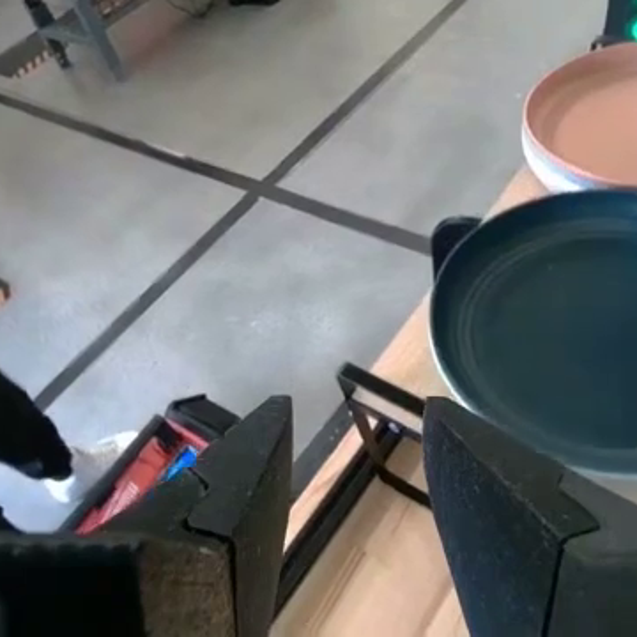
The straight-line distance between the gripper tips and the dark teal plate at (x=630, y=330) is two hundred eighty-six millimetres.
